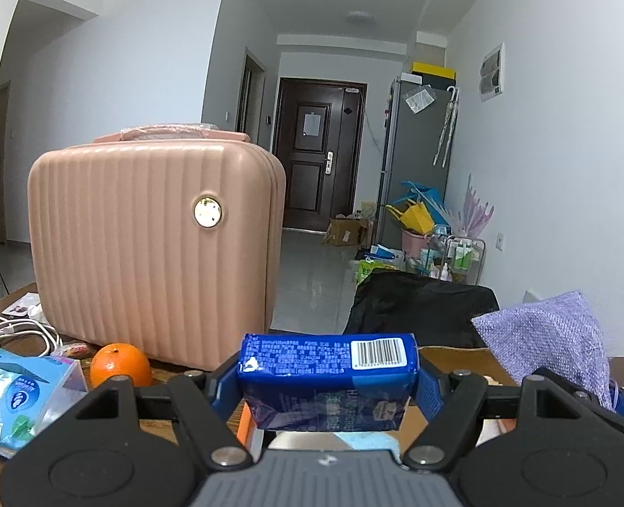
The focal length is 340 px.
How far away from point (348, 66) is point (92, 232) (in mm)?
4559

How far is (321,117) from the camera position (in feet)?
14.190

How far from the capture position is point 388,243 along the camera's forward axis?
2888 millimetres

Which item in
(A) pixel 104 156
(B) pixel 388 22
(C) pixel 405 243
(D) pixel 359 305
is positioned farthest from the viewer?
(B) pixel 388 22

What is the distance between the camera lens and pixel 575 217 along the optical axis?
94.4 centimetres

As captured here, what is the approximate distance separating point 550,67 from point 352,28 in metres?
3.060

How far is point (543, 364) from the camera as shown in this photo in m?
0.156

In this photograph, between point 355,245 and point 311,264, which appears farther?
point 355,245

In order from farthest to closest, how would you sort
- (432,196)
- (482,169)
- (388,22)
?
(388,22)
(432,196)
(482,169)

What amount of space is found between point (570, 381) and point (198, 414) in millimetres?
178

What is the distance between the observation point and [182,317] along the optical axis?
1.008 ft

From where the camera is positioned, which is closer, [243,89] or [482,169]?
[482,169]

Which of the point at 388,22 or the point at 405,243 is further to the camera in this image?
the point at 388,22

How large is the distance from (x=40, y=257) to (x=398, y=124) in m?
2.764

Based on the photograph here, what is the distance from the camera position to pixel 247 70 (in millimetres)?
3265

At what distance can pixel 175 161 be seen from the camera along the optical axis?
270mm

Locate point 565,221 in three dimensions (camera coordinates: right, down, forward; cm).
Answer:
(94.9, -13.8, 100.9)

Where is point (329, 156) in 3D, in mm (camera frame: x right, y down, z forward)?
(225, -1314, 4446)

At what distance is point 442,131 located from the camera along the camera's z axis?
8.501 ft

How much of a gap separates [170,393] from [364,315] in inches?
40.28

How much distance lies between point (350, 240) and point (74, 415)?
161.06 inches

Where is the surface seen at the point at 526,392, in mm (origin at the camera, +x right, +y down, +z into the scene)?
(61, 39, 77)

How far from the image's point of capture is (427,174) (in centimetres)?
270.5
